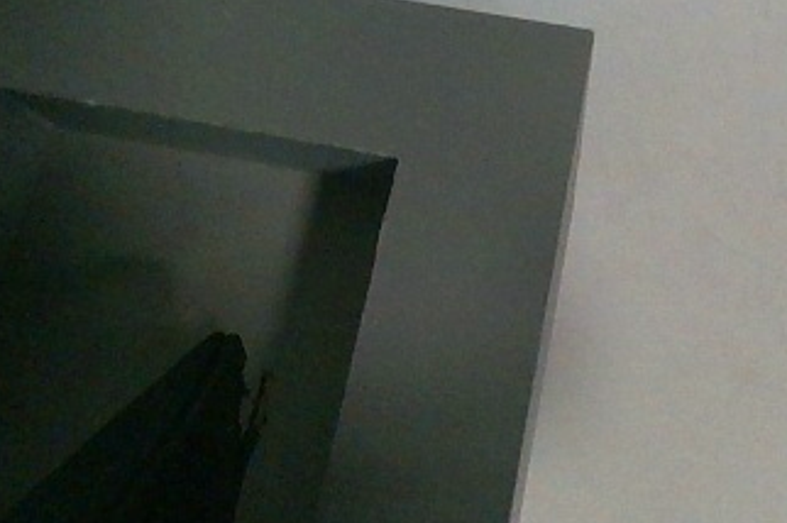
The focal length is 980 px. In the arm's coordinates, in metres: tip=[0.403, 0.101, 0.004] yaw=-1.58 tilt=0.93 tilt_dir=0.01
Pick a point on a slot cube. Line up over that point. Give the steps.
Slot cube: pixel (446, 160)
Going straight down, the gripper lands at: (569, 438)
Offset right in the picture ≈ -0.017 m
Offset up in the picture ≈ 0.023 m
Picture right, in the arm's axes = (cos(yaw), sin(yaw)) = (cos(-1.58), sin(-1.58)) = (-0.009, -1.000)
Picture up, in the arm's axes = (-sin(yaw), cos(yaw)) = (1.000, -0.009)
Move = offset right * picture right + offset up * picture up = -0.017 * (-0.009, -1.000) + 0.023 * (1.000, -0.009) = (0.023, 0.017) m
New position = tip + move = (0.403, 0.101) + (0.023, 0.017) = (0.426, 0.118) m
Length of the move = sqrt(0.023^2 + 0.017^2) = 0.029 m
Lined up already (within 0.02 m)? 0.029 >= 0.02, so no
